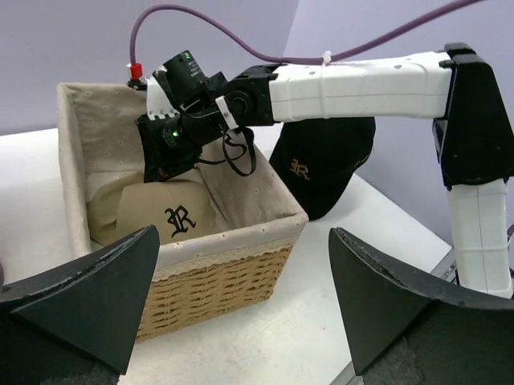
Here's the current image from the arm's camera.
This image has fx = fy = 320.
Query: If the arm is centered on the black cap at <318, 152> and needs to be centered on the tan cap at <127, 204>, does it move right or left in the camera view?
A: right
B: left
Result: B
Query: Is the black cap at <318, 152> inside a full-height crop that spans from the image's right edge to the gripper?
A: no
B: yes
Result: B
